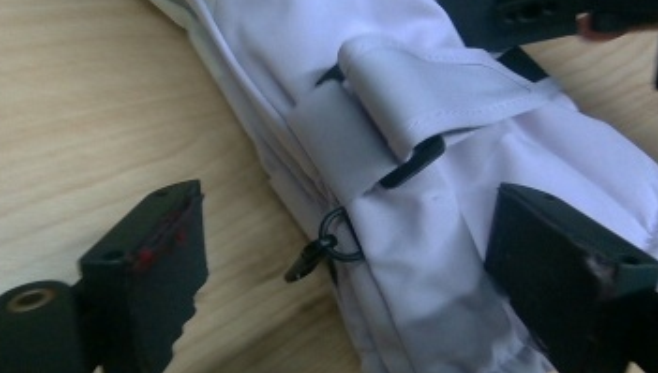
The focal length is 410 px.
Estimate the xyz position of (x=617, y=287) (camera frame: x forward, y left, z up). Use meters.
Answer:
(0.066, -0.045, -0.016)

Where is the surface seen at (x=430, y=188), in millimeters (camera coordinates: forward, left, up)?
(98, -24, 0)

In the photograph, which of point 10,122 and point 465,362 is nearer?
point 465,362

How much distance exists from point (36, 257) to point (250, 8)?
10.1cm

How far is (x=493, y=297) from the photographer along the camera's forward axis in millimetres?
94

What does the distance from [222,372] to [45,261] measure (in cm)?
5.8

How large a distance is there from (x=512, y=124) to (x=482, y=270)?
0.05 meters

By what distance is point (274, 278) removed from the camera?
0.13 m

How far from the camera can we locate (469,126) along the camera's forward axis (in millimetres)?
95

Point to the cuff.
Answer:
(435, 280)

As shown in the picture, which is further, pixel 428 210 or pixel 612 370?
pixel 428 210

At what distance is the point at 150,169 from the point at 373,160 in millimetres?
80

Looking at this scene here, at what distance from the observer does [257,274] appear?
0.418 feet

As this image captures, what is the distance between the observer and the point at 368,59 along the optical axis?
95mm

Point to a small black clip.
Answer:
(310,255)

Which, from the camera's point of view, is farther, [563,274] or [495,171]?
[495,171]

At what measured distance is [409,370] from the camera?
0.09 meters

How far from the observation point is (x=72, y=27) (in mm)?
149

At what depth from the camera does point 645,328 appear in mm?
67
